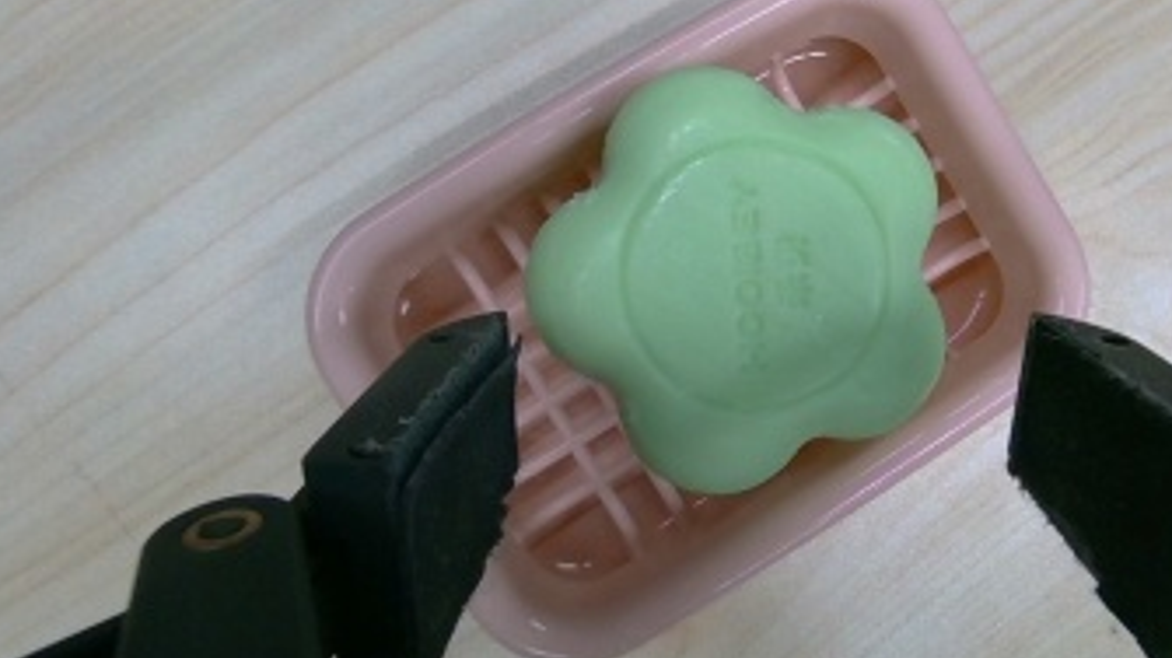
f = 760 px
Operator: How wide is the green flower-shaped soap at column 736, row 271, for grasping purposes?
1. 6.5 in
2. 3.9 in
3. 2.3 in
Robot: 3.
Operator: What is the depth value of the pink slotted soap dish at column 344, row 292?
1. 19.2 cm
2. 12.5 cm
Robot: 2.
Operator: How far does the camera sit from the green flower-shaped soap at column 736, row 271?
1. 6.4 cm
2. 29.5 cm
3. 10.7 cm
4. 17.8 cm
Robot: 3.
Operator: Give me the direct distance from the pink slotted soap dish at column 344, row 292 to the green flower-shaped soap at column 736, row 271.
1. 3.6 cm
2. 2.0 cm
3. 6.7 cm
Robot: 3.
